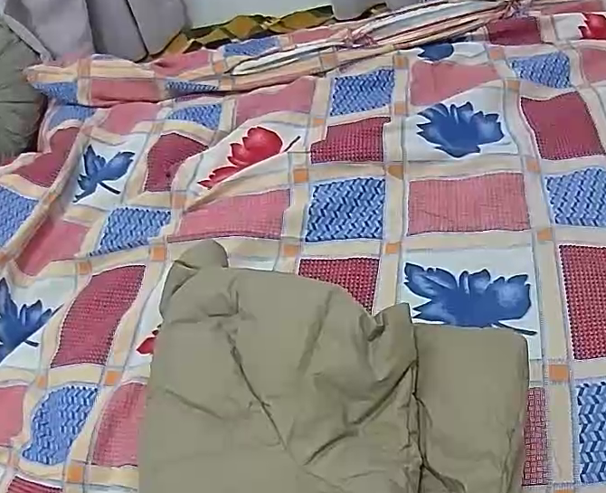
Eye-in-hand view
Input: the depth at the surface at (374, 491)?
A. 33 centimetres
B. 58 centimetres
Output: A
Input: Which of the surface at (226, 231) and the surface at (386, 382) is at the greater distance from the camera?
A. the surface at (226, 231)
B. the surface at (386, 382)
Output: A
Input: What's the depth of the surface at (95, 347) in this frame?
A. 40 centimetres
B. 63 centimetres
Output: B
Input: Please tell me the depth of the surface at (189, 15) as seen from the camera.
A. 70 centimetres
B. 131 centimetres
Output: B
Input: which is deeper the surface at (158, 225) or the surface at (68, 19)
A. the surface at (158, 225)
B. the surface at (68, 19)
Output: B
